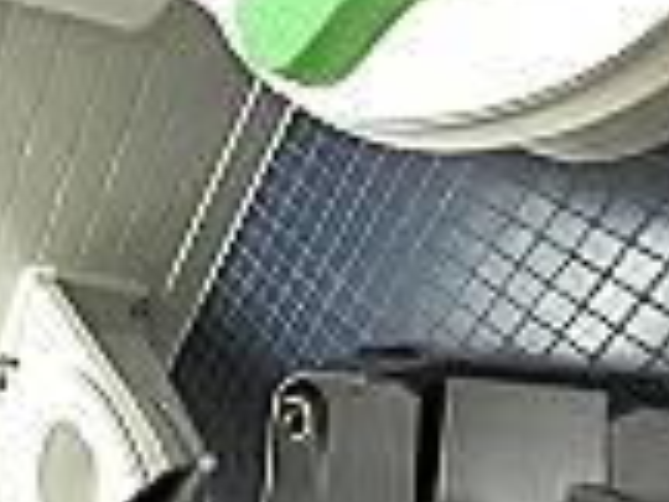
By what amount is the bright green sponge at pixel column 343, row 9 deeper than the glossy lid at pixel column 566, row 40? (Unit: centimetres) Leave out the unit. -> 5.5
Could you check which is nearer to the camera, point column 312, row 343 or point column 201, row 300? -> point column 312, row 343
Can you tell how far point column 498, row 207 is from the camera? (Unit: centimetres) Leave out the unit. -> 87.2
Looking at this photo, what's the depth of point column 368, row 300? (Unit: centimetres) Leave out the unit. -> 102.1
Please tell me the depth of point column 71, row 381 as seen from the camera. (Unit: centimetres) Leave out the unit. -> 80.6
